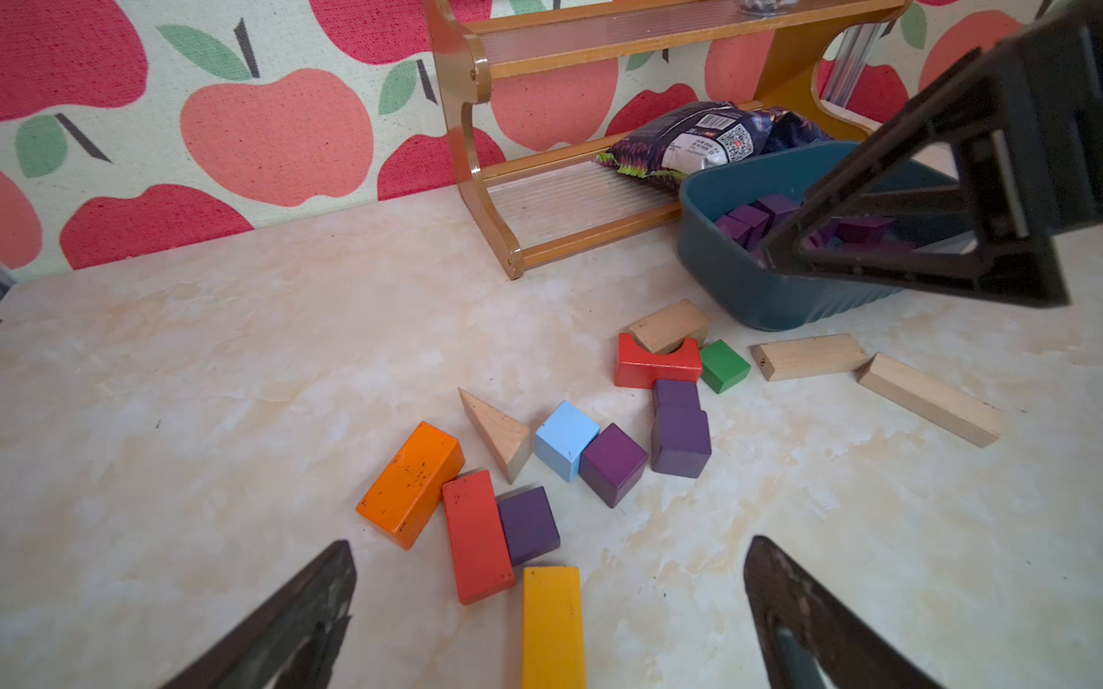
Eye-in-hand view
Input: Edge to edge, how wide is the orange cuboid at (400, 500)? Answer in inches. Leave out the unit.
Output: 1.5
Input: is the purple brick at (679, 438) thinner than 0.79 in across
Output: No
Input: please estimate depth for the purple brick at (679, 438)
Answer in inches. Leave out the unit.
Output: 9.3
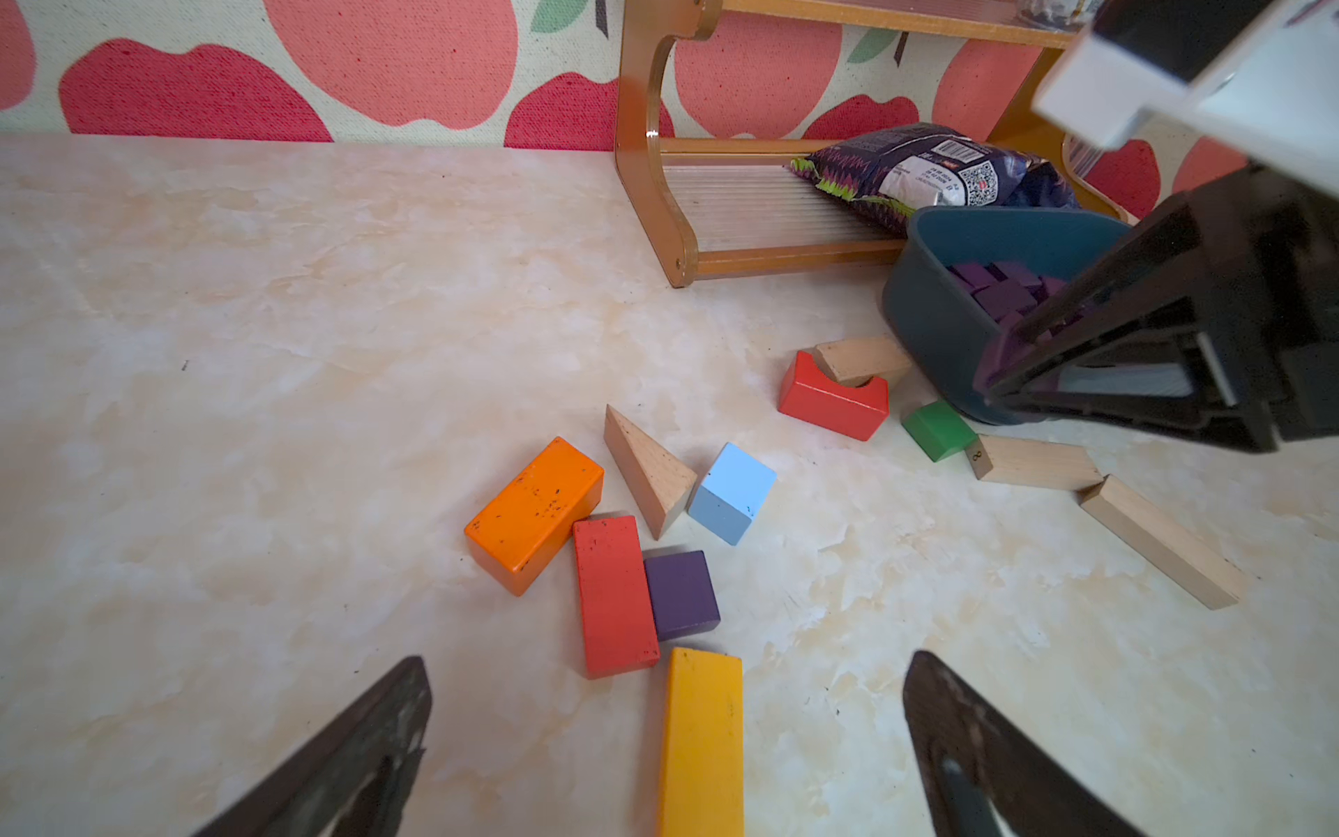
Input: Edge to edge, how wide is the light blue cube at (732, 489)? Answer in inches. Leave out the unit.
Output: 1.2
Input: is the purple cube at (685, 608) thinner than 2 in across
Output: Yes
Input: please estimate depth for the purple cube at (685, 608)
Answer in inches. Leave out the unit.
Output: 8.0
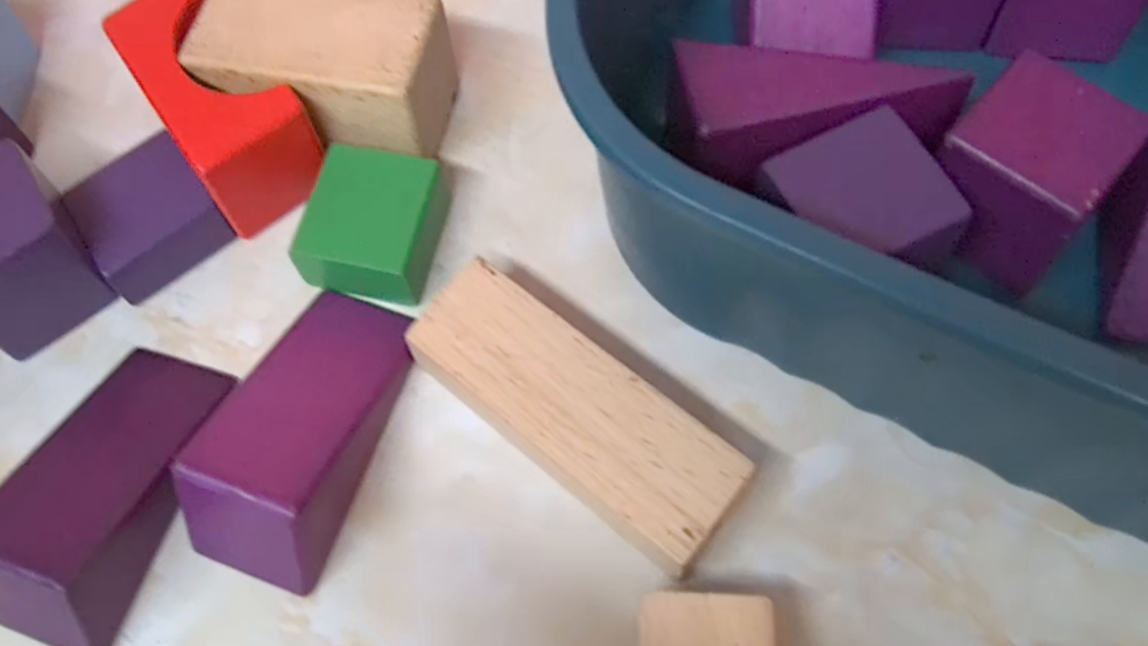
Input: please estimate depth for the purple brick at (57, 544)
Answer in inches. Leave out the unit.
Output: 7.0
